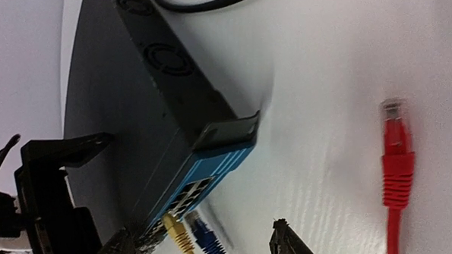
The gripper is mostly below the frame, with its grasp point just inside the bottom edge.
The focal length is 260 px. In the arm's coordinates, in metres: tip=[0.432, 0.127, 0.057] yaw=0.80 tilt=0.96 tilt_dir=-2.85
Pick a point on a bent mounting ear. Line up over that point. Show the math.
Bent mounting ear: pixel (225, 133)
Spot straight below the gripper: (290, 200)
Gap right in the image ≈ -0.023 m
Gap up in the image ≈ 0.039 m
Image right, in the arm's axes = (cos(yaw), sin(yaw)) = (cos(0.80), sin(0.80)) = (0.697, 0.717)
Image up, in the arm's axes = (-sin(yaw), cos(yaw)) = (-0.717, 0.697)
Move = gap right × image right + gap up × image up = -0.023 × (0.697, 0.717) + 0.039 × (-0.717, 0.697) = (-0.044, 0.011) m
Goal = tip + move = (0.432, 0.127) + (-0.044, 0.011) = (0.388, 0.138) m
Distance to move = √((-0.044)² + 0.011²) = 0.045 m
Lined up before moving (within 0.02 m)? 0.045 ≥ 0.02, so no
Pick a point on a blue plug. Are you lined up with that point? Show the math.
Blue plug: pixel (202, 236)
Spot straight below the gripper: (290, 200)
Gap right in the image ≈ -0.065 m
Gap up in the image ≈ -0.045 m
Image right, in the arm's axes = (cos(yaw), sin(yaw)) = (cos(0.80), sin(0.80)) = (0.697, 0.717)
Image up, in the arm's axes = (-sin(yaw), cos(yaw)) = (-0.717, 0.697)
Move = gap right × image right + gap up × image up = -0.065 × (0.697, 0.717) + (-0.045) × (-0.717, 0.697) = (-0.013, -0.078) m
Goal = tip + move = (0.432, 0.127) + (-0.013, -0.078) = (0.419, 0.049) m
Distance to move = √((-0.013)² + (-0.078)²) = 0.079 m
Lined up (within 0.02 m)? 0.079 ≥ 0.02, so no
